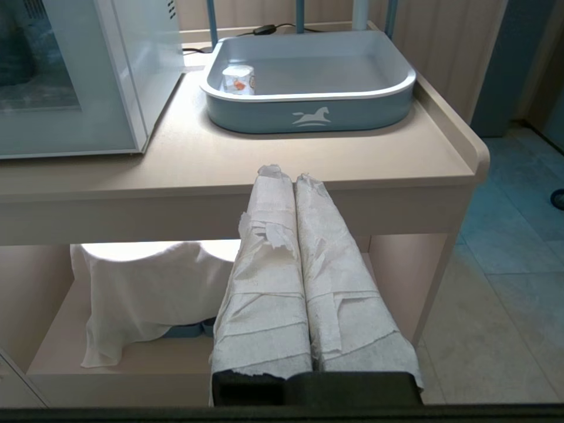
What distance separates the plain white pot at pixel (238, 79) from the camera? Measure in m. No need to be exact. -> 0.61m
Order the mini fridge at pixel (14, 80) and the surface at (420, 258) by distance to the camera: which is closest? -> the mini fridge at pixel (14, 80)
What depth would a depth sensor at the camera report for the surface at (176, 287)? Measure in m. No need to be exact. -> 0.77m
